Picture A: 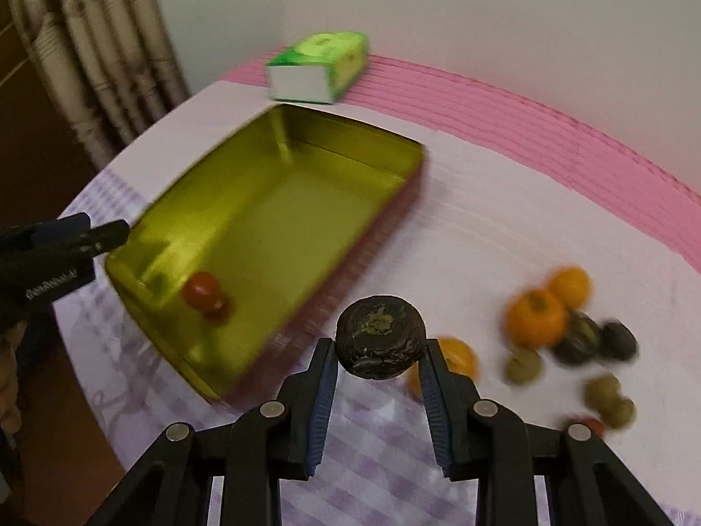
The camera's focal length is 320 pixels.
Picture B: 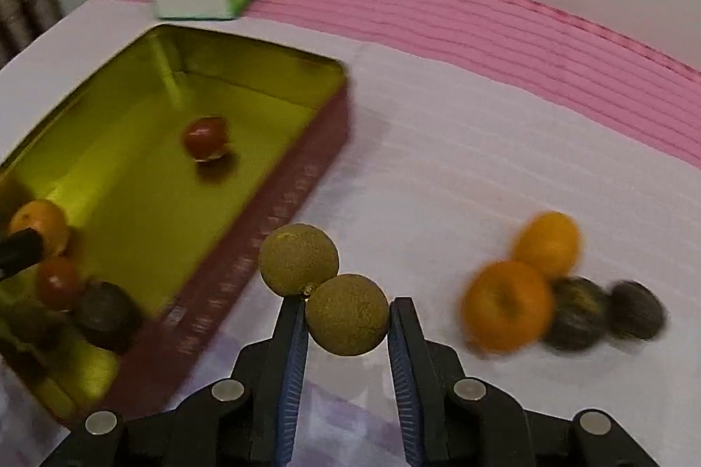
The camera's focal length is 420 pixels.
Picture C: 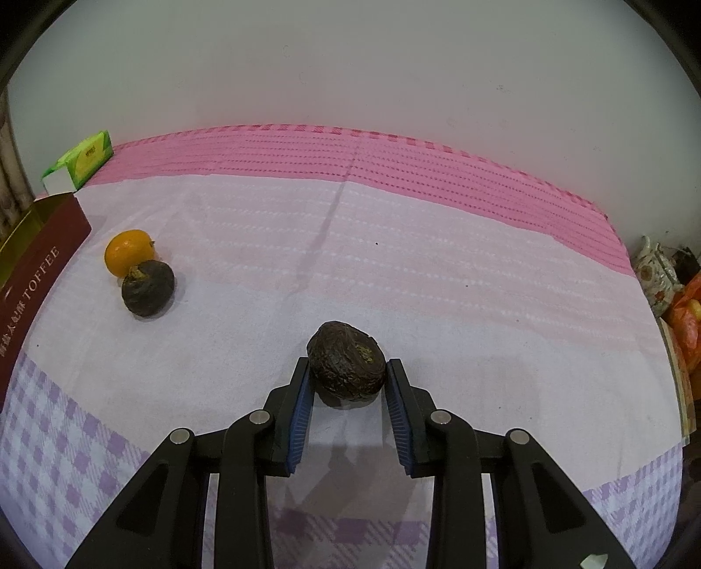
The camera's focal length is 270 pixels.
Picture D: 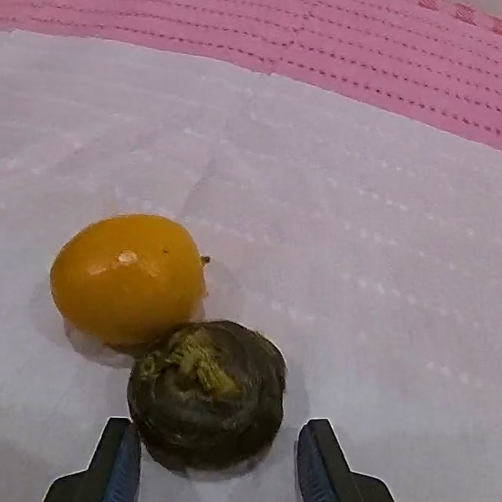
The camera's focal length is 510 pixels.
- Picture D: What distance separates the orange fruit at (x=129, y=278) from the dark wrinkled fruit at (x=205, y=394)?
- Estimated: 3.3 cm.
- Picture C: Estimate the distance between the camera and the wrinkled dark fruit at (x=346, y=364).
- The wrinkled dark fruit at (x=346, y=364) sits about 10.5 cm away.
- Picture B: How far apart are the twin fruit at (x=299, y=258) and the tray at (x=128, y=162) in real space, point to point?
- 20.6 cm or so.
